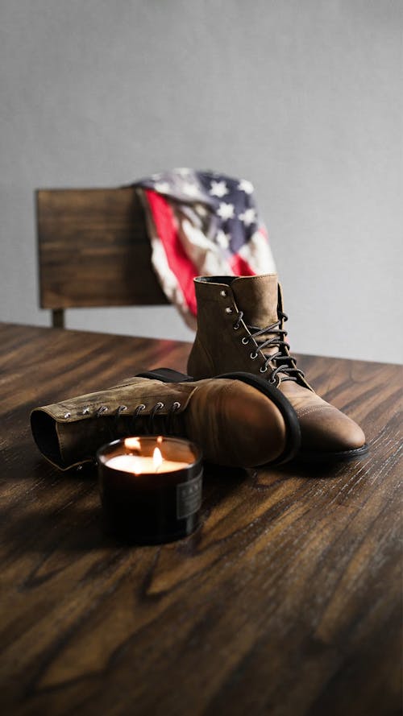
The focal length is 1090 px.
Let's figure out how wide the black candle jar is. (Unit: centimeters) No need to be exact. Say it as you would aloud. ten centimetres
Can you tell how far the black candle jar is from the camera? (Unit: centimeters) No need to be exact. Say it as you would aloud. ninety-five centimetres
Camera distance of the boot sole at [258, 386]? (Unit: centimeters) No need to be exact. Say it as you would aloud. one hundred two centimetres
